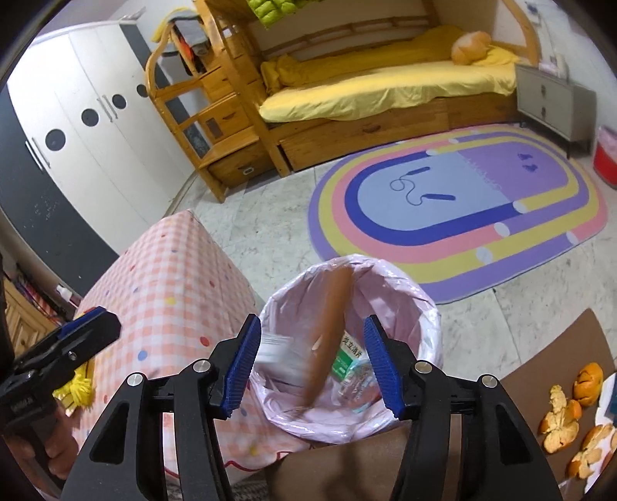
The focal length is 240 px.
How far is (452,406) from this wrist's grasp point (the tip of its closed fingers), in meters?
0.09

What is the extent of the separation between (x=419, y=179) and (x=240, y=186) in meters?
1.07

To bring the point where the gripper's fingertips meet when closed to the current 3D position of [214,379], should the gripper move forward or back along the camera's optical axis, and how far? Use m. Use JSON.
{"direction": "back", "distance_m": 0.056}

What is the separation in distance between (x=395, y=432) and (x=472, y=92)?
4.789ft

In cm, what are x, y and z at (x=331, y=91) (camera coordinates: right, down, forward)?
(9.4, -83.7, 94.5)

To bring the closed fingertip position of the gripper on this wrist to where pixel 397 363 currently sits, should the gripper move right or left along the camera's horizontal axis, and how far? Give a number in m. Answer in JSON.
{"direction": "right", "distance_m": 0.032}

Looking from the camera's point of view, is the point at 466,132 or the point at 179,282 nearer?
the point at 179,282

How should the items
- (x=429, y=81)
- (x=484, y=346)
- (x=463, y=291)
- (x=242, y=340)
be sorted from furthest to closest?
(x=429, y=81) → (x=463, y=291) → (x=484, y=346) → (x=242, y=340)

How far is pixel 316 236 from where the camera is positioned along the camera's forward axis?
0.86 meters

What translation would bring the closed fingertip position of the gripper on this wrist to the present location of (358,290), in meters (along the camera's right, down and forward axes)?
(0.077, 0.012, 0.265)

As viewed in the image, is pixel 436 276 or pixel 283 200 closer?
pixel 436 276

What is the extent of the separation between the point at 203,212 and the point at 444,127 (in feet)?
5.08

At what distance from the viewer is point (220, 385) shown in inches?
2.73

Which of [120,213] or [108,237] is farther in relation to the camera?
[120,213]

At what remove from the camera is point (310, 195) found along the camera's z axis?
1.04 m

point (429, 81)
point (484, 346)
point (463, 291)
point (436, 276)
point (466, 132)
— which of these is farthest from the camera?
point (466, 132)

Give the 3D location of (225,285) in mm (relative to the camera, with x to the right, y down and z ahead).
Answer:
(-173, 47, 455)

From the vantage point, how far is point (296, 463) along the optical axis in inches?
7.41

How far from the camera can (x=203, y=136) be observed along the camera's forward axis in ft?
7.44

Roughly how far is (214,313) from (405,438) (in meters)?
0.31

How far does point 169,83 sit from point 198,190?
1459 mm

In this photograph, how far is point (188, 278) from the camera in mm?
338

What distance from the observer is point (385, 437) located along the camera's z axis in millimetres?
182

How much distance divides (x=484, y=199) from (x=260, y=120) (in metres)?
1.06

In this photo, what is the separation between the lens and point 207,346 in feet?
0.87

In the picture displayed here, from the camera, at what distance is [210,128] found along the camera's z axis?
4.288 ft

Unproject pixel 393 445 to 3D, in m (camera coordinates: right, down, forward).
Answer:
(0.079, 0.179, 0.171)
